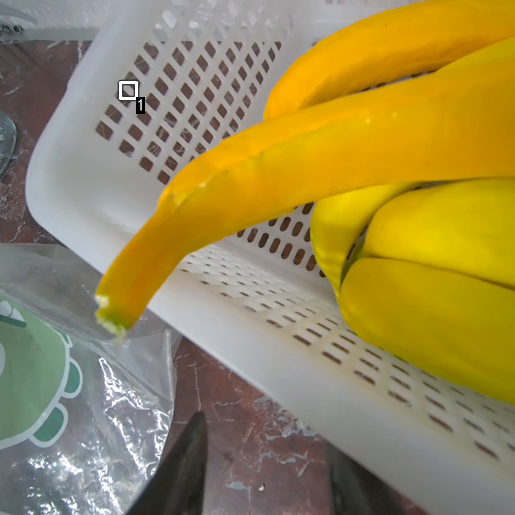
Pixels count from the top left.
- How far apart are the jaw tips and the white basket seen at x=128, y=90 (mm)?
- 177 millimetres.
